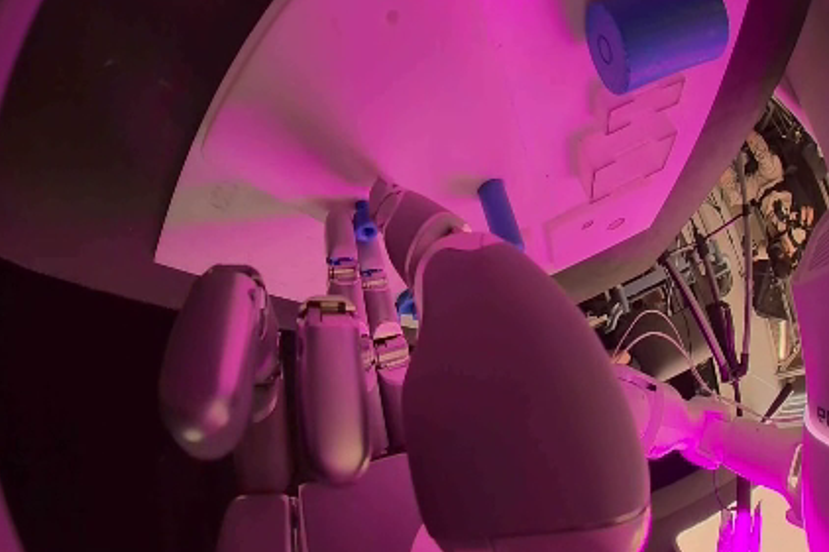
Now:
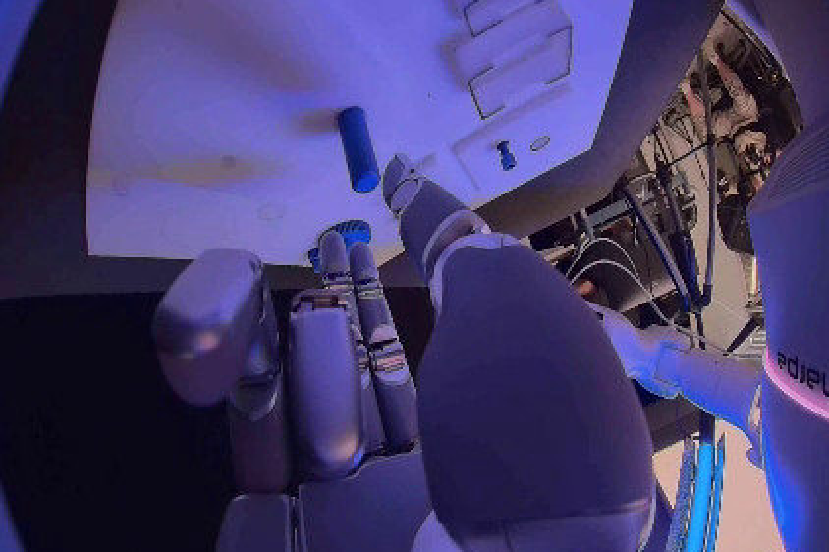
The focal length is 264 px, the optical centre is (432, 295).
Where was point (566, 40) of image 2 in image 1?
[669, 144]
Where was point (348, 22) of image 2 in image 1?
[517, 99]
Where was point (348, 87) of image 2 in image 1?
[498, 160]
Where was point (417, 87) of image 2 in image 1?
[544, 168]
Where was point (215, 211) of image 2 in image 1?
[316, 248]
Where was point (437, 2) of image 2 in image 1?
[581, 99]
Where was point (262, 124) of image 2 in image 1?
[404, 172]
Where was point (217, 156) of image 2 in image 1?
[346, 192]
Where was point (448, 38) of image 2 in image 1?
[581, 130]
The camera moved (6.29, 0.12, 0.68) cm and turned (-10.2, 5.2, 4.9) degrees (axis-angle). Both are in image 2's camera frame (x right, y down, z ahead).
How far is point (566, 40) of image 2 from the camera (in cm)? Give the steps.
Same point in image 1: (669, 144)
Lens distortion: too large to triangulate
Estimated depth ≈ 11.3 cm
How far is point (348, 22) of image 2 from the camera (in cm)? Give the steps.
Same point in image 1: (517, 99)
Lens distortion: too large to triangulate
Estimated depth ≈ 9.3 cm
